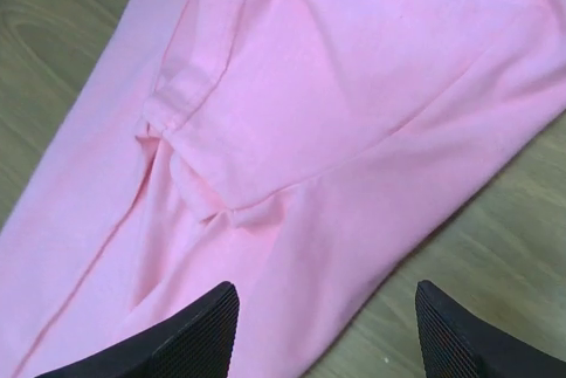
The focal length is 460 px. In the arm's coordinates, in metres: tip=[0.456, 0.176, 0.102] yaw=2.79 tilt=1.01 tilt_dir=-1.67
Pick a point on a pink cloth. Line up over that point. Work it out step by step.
Pink cloth: at (288, 111)
Going straight down, the gripper lands at: (394, 284)
Offset right in the image ≈ -0.057 m
Offset up in the image ≈ 0.093 m
Image right, in the arm's axes = (cos(yaw), sin(yaw)) = (cos(2.79), sin(2.79)) = (-0.939, 0.344)
Image up, in the arm's axes = (-sin(yaw), cos(yaw)) = (-0.344, -0.939)
Move = offset right · image right + offset up · image up = -0.057 · (-0.939, 0.344) + 0.093 · (-0.344, -0.939) = (0.022, -0.107) m
Goal = tip + move = (0.456, 0.176) + (0.022, -0.107) = (0.478, 0.069) m
Distance to move = √(0.022² + (-0.107)²) = 0.109 m
Lined up before moving (within 0.02 m)? 0.109 ≥ 0.02, so no
